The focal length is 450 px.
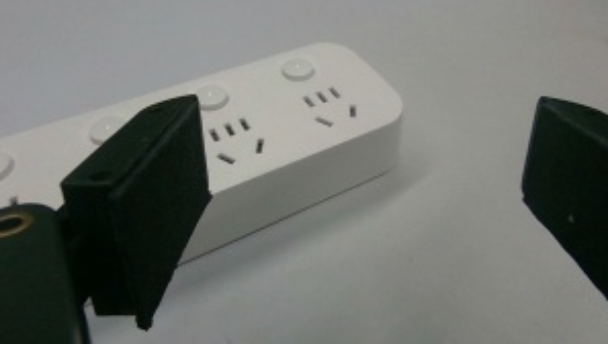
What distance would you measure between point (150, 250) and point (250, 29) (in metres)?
0.24

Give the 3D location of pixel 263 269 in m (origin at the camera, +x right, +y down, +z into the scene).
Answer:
(-0.015, 0.037, 0.174)

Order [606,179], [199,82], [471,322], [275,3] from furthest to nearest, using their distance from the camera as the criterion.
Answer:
1. [275,3]
2. [199,82]
3. [471,322]
4. [606,179]

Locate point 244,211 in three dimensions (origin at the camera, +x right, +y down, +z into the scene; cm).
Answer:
(-2.2, 1.5, 17.3)

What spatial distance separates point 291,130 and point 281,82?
3.2 centimetres

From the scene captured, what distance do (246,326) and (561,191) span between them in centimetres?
11.3

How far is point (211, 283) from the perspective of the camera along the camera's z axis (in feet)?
0.56

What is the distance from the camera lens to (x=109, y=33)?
29.8 cm

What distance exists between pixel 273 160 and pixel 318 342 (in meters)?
0.07

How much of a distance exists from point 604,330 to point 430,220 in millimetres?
71

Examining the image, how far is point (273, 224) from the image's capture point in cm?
18.8

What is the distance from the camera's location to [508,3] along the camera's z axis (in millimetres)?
309

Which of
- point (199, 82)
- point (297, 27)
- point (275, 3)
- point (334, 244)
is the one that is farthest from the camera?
point (275, 3)

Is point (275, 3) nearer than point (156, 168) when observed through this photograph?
No

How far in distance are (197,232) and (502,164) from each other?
139 millimetres

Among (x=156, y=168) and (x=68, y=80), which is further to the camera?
(x=68, y=80)

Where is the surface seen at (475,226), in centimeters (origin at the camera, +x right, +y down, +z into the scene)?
(7.1, 2.2, 18.1)

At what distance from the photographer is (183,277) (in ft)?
0.57

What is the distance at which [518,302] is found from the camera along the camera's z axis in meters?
0.16

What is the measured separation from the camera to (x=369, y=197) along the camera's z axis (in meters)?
0.19

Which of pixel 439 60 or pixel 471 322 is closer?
pixel 471 322

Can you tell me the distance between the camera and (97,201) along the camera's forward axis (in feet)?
0.24

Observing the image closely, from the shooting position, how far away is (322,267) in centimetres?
17.3
